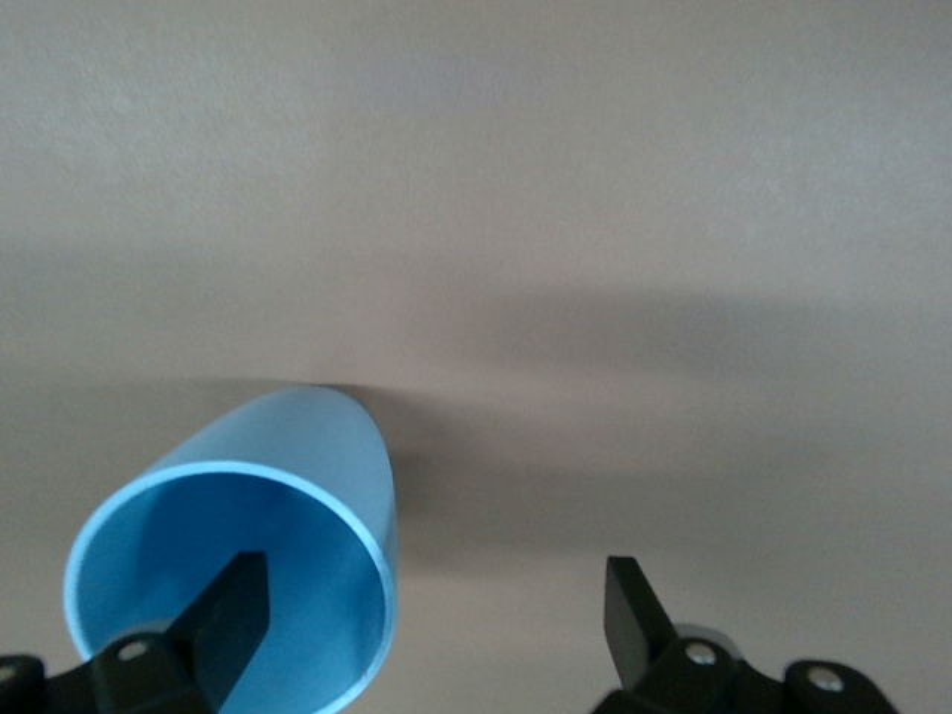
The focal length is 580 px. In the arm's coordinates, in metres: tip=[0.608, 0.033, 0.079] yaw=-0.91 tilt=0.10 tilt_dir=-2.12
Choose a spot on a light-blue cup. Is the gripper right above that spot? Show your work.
Light-blue cup: pixel (286, 479)
Spot straight below the gripper: (445, 460)
Offset right in the picture ≈ -0.035 m
Offset up in the picture ≈ 0.036 m (as if seen from straight overhead; perspective puts the point's pixel below the landing spot)
Picture right, in the arm's axes = (cos(yaw), sin(yaw)) = (cos(-0.91), sin(-0.91)) = (0.614, -0.790)
Picture up, in the arm's axes = (-sin(yaw), cos(yaw)) = (0.790, 0.614)
Move = offset right × picture right + offset up × picture up = -0.035 × (0.614, -0.790) + 0.036 × (0.790, 0.614) = (0.007, 0.050) m
Target = tip + move = (0.608, 0.033) + (0.007, 0.050) = (0.615, 0.083) m
Length of the move = √(0.007² + 0.050²) = 0.050 m
Lined up (within 0.02 m)? 0.050 ≥ 0.02, so no
